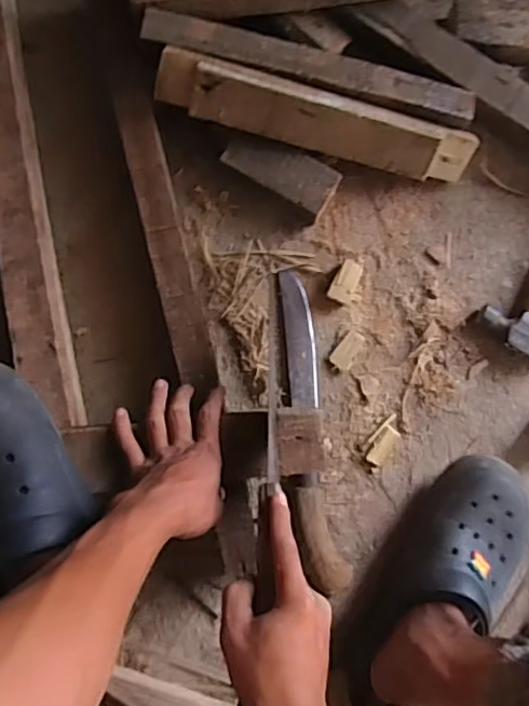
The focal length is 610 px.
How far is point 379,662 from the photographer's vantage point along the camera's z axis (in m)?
0.622

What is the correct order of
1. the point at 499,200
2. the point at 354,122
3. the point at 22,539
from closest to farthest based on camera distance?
the point at 22,539
the point at 354,122
the point at 499,200

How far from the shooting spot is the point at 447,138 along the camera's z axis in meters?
0.666

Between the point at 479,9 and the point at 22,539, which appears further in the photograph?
the point at 479,9

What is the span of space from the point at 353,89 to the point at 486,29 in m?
0.201

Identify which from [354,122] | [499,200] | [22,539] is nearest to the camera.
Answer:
[22,539]

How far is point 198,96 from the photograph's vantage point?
63.5 cm

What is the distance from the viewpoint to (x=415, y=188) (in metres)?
0.722

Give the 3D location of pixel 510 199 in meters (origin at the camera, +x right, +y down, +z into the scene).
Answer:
(0.310, -0.194, 0.731)

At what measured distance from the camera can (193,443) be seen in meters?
0.571

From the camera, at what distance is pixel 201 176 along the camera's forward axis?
0.714 metres

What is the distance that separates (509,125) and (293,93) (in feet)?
0.870

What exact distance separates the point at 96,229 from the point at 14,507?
34.8cm

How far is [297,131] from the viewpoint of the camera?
66.0 centimetres

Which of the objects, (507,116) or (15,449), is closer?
(15,449)

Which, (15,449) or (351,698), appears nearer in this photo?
(15,449)

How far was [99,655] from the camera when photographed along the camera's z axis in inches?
13.27

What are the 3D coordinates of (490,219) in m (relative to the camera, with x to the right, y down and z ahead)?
(0.282, -0.167, 0.726)

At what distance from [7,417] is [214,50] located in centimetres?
42.8

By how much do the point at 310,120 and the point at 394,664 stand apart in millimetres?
559

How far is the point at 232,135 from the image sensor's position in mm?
678

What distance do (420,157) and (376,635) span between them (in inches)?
20.69

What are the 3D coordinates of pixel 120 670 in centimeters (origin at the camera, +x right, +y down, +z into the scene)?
(-14.4, 32.1, 66.2)
